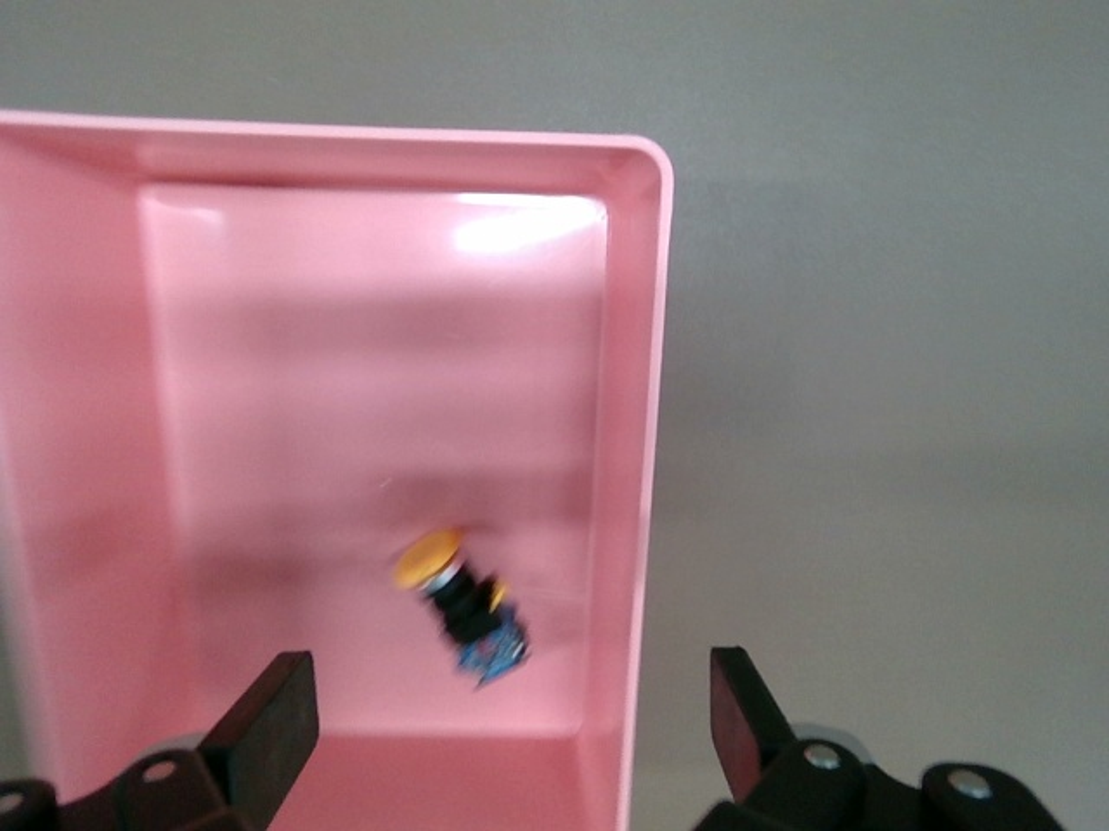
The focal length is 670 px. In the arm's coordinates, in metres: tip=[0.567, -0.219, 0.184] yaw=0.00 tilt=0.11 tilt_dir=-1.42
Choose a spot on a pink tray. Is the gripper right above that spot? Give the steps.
Pink tray: pixel (298, 350)
Going straight down, the gripper lands at: (527, 452)
Offset right in the image ≈ -0.112 m
Offset up in the image ≈ 0.054 m
Image right, in the arm's axes = (cos(yaw), sin(yaw)) = (cos(0.00), sin(0.00)) = (1.000, 0.000)
Image up, in the arm's axes = (-sin(yaw), cos(yaw)) = (0.000, 1.000)
Move = offset right × image right + offset up × image up = -0.112 × (1.000, 0.000) + 0.054 × (0.000, 1.000) = (-0.112, 0.054) m
New position = tip + move = (0.567, -0.219) + (-0.112, 0.054) = (0.455, -0.165) m
Distance to move = √((-0.112)² + 0.054²) = 0.124 m
Lined up (within 0.02 m)? 0.124 ≥ 0.02, so no
